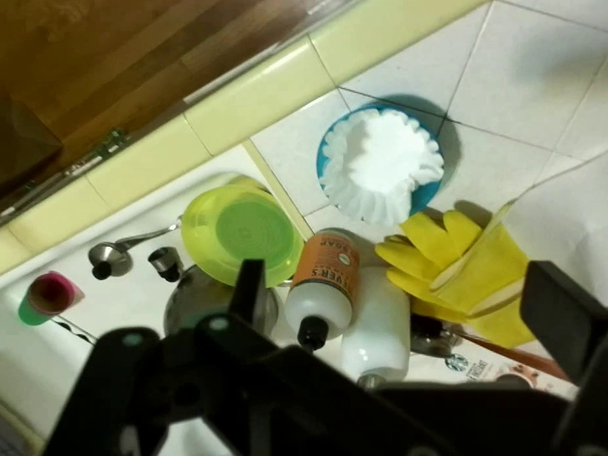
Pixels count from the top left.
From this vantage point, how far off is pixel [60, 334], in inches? 39.1 in.
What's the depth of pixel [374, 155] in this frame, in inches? 19.1 in.
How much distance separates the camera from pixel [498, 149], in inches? 18.5 in.
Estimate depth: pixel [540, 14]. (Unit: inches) 15.9 in.
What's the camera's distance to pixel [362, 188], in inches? 20.0 in.
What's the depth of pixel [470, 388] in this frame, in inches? 3.8 in.
